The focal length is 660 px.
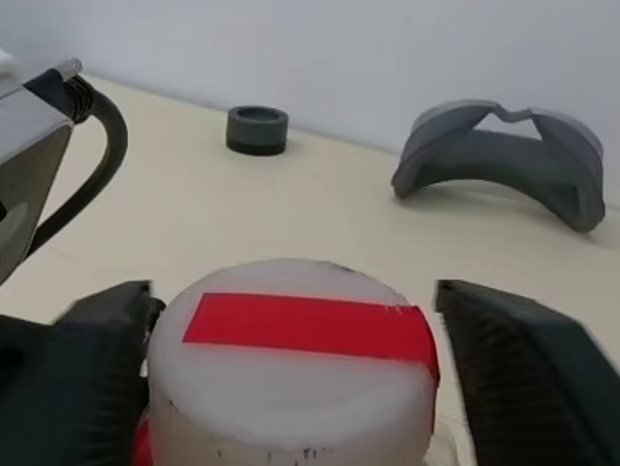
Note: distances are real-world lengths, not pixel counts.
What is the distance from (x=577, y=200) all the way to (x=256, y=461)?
55.4 centimetres

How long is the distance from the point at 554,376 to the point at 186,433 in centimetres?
4.4

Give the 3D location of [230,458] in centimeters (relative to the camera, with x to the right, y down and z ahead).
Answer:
(-1.0, 2.8, 8.0)

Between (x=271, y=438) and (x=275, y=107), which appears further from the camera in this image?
(x=275, y=107)

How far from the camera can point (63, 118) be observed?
11.0 centimetres

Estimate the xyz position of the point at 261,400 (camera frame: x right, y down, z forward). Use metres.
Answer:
(-0.006, 0.021, 0.083)

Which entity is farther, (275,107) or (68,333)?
(275,107)

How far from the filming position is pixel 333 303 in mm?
99

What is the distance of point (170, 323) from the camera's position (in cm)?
9.4

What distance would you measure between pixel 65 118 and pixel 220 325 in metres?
0.05

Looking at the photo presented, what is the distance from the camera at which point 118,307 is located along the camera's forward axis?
8.3 cm

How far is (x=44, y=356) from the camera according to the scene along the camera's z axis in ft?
0.23

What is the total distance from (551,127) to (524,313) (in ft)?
1.71

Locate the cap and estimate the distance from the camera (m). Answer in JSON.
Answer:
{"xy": [290, 398], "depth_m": 0.083}

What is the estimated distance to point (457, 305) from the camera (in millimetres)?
93

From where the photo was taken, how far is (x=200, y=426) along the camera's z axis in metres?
0.08

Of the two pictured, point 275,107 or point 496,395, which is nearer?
point 496,395

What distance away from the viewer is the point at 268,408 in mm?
82
